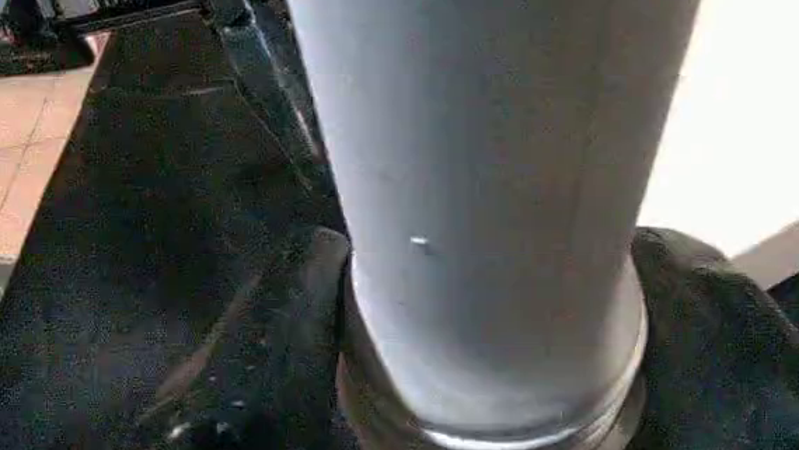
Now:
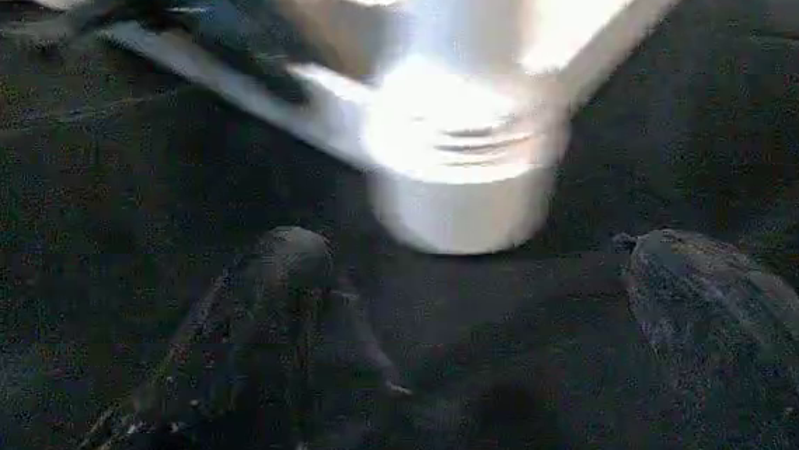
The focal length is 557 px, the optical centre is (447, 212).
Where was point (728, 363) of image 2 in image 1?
on the gripper
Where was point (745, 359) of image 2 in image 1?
on the gripper
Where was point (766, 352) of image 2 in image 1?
on the gripper
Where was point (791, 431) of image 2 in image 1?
on the gripper
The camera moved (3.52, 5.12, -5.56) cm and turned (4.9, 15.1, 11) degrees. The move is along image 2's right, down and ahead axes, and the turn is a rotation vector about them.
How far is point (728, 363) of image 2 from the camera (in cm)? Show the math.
Same point in image 1: it moves with the camera, so can't triangulate
Depth by eye ≈ 8.5 cm
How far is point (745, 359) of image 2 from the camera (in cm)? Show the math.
Same point in image 1: it moves with the camera, so can't triangulate
Depth by eye ≈ 8.1 cm
